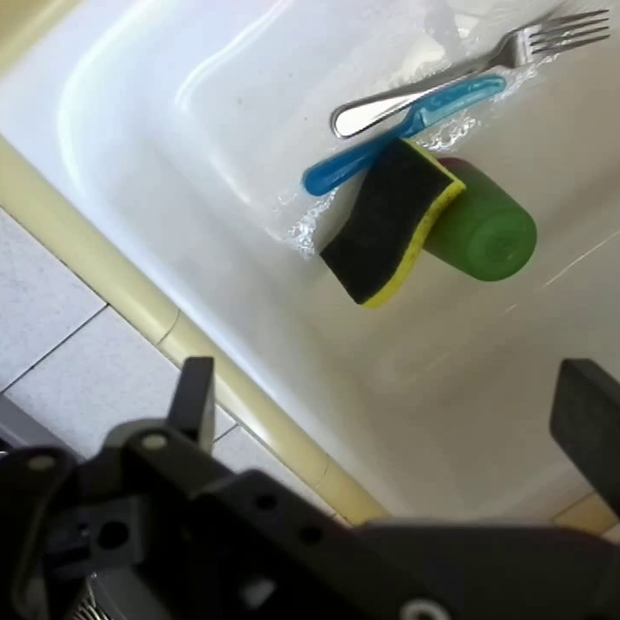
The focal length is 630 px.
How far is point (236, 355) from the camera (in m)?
0.38
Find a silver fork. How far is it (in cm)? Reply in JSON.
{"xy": [515, 52], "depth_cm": 47.4}
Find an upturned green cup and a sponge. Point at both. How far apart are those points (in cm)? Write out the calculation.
Upturned green cup: at (486, 227), depth ≈ 43.7 cm
Sponge: at (391, 219), depth ≈ 47.4 cm
Offset in the image plane ≈ 5.9 cm
Depth offset = 47.4 − 43.7 = 3.7 cm
Total distance = √(offset in the image plane² + depth offset²) = √(5.9² + 3.7²) = 7.0 cm
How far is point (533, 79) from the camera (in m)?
0.49
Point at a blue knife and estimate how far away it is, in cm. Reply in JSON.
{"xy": [352, 166], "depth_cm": 49.3}
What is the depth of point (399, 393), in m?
0.60
